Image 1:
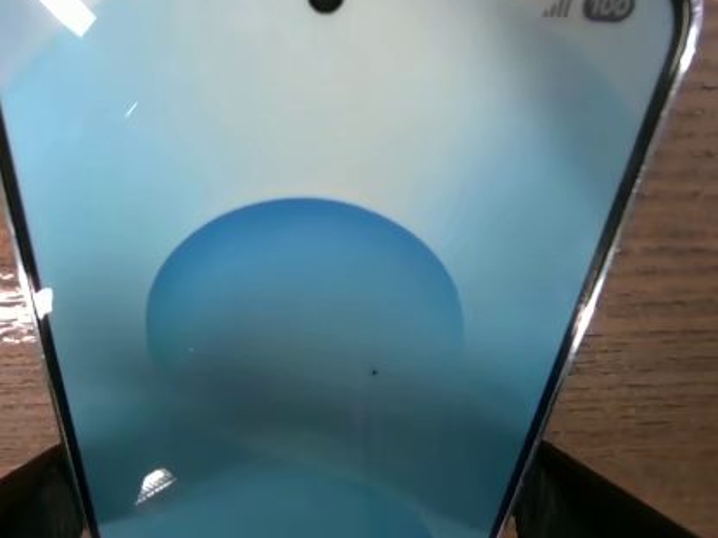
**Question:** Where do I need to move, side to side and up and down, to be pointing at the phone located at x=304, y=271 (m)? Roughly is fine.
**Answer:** 0.00 metres to the right and 0.04 metres up.

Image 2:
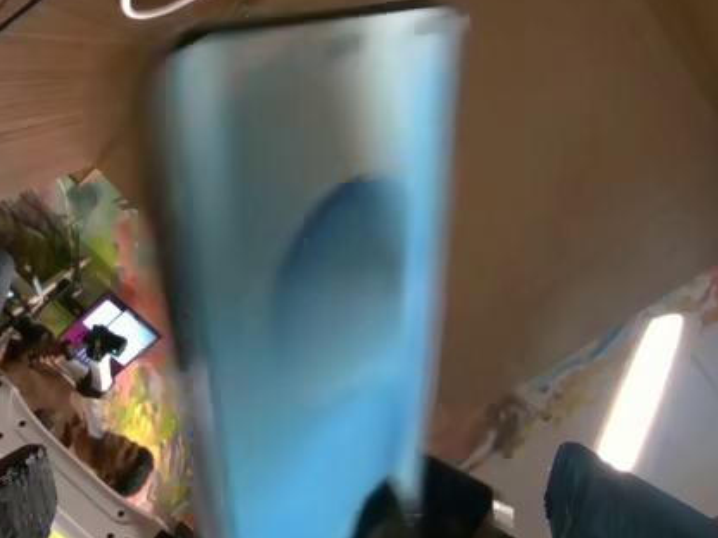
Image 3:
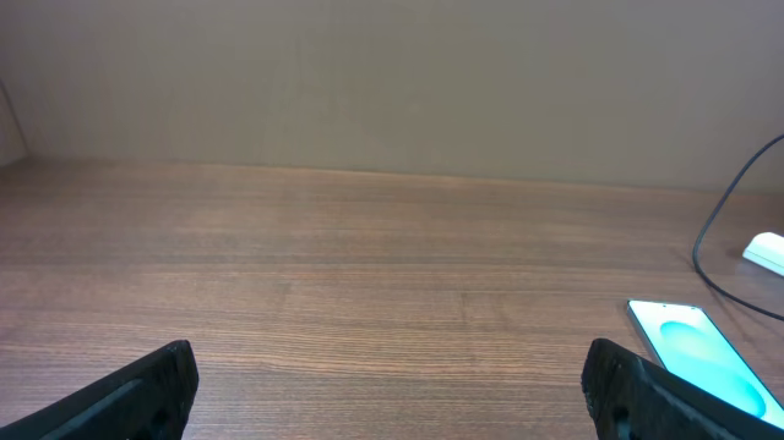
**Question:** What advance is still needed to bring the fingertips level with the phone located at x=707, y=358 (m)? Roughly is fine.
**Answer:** 0.17 metres.

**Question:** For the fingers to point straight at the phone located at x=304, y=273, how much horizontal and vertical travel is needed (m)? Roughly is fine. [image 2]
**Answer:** 0.00 metres to the right and 0.03 metres up.

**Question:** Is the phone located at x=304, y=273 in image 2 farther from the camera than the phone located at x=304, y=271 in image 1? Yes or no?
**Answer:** Yes.

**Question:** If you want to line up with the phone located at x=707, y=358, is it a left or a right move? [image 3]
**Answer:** Right.

